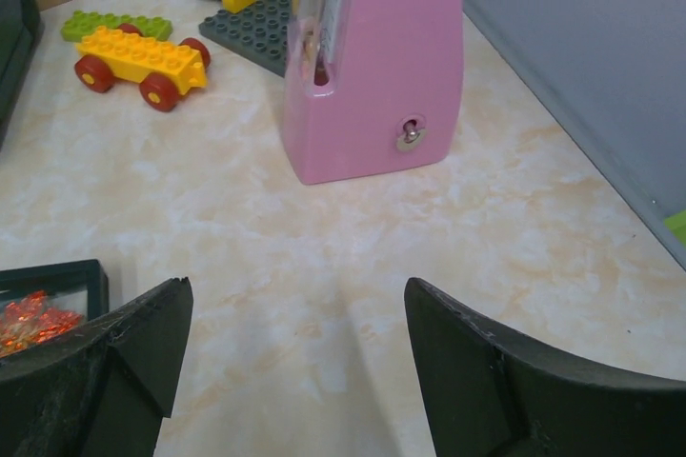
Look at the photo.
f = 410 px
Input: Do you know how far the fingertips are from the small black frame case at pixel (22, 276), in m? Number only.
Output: 0.158
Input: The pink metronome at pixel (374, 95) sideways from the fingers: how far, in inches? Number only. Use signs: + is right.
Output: 1.7
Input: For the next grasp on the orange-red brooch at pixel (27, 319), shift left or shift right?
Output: left
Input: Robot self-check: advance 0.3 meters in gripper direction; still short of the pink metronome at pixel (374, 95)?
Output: no
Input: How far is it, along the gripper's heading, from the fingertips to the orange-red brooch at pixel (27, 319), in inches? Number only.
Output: 0.8
